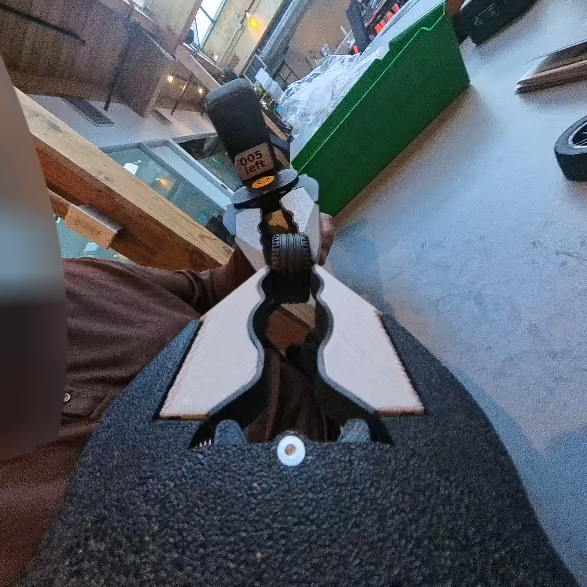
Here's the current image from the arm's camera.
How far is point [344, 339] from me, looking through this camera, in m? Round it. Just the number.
0.09
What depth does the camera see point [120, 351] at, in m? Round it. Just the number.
0.30
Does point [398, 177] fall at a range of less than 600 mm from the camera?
yes
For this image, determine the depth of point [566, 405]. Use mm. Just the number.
112
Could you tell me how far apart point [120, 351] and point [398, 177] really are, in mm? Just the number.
440
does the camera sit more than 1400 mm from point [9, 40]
yes
